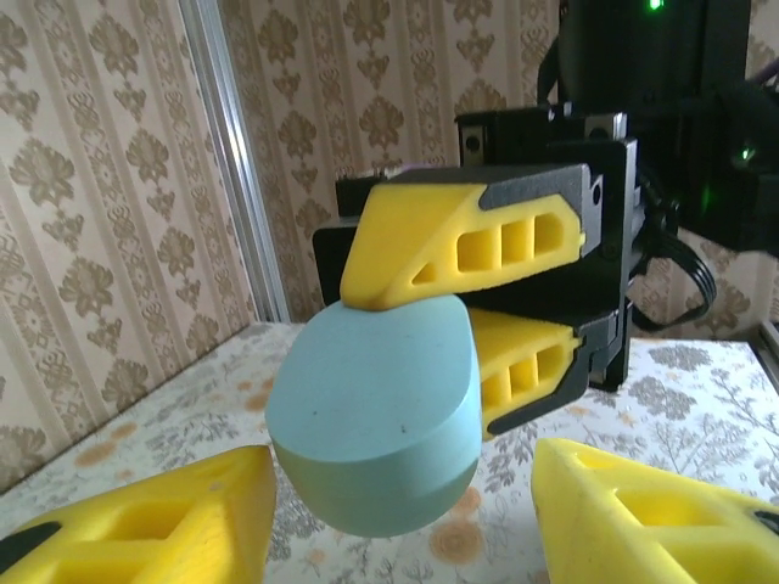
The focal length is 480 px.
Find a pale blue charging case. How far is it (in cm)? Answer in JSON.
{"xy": [371, 426], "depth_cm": 7.8}
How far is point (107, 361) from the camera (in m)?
0.588
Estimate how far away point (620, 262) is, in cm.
14.5
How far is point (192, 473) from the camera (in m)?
0.076
